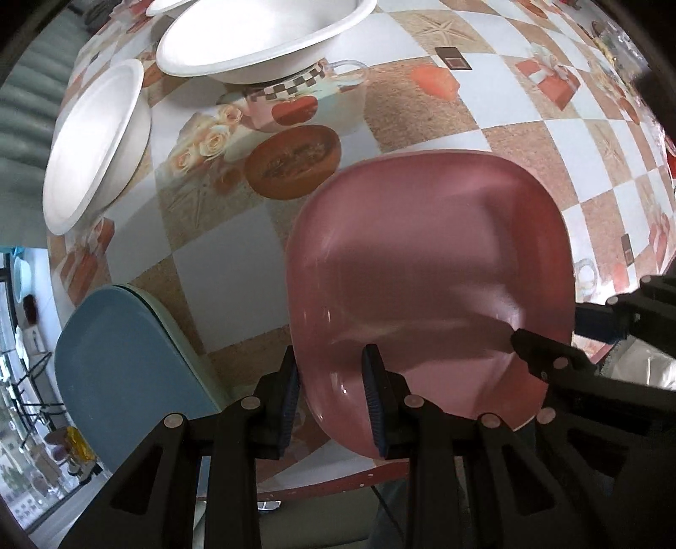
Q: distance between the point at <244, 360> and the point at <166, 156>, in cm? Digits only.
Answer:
15.0
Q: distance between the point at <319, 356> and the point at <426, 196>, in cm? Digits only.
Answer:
9.9
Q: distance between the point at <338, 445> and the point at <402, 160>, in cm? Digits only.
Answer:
17.2
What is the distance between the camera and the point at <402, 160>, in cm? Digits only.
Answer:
11.0
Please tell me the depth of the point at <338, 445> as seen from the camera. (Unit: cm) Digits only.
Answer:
15.0
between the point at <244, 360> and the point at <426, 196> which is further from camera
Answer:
point at <244, 360>
